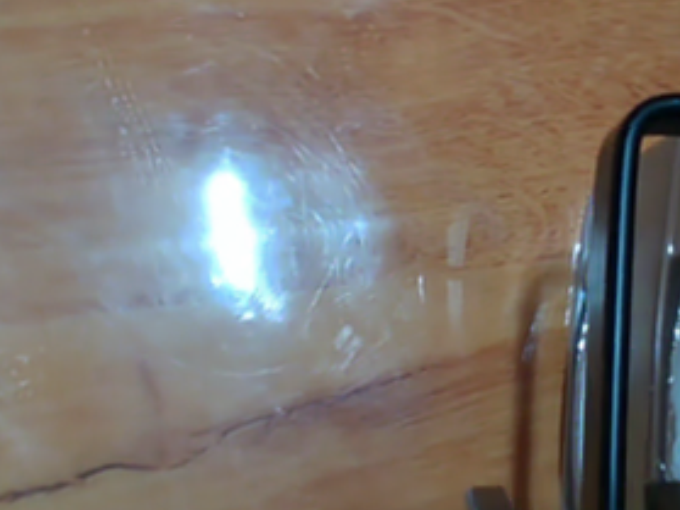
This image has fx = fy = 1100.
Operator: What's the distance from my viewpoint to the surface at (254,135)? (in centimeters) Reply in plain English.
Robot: The camera is separated from the surface at (254,135) by 39.4 centimeters.
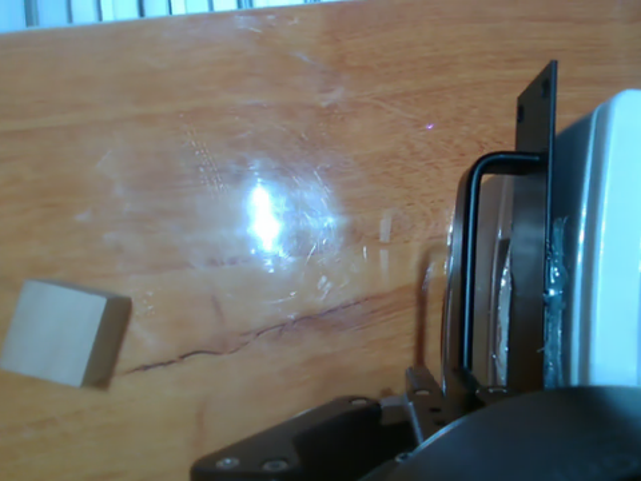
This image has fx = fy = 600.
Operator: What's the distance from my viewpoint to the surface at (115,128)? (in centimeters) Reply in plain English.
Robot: The camera is separated from the surface at (115,128) by 39.3 centimeters.
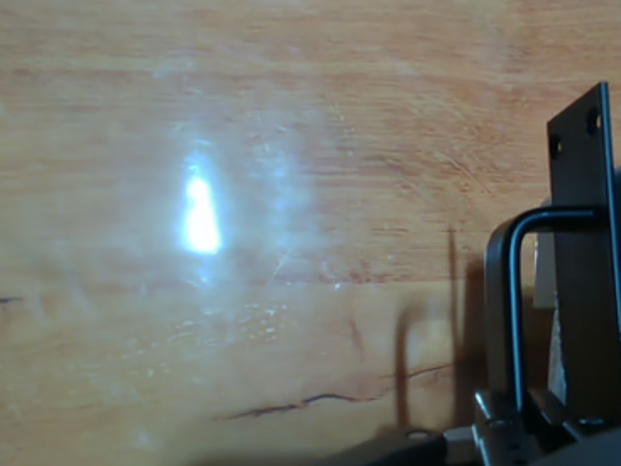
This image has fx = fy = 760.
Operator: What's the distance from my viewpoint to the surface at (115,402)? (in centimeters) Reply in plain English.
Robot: The camera is separated from the surface at (115,402) by 34.8 centimeters.
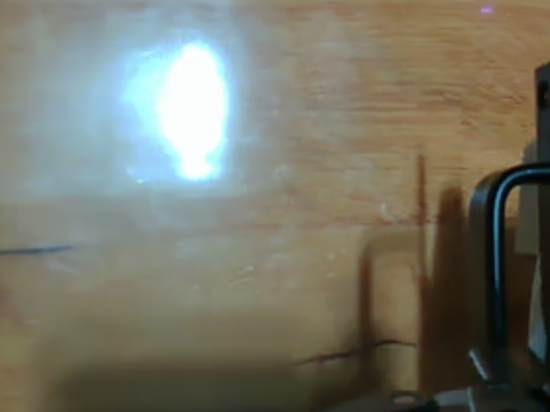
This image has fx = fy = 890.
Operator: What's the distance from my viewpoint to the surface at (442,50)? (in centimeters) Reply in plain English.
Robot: The camera is separated from the surface at (442,50) by 40.8 centimeters.
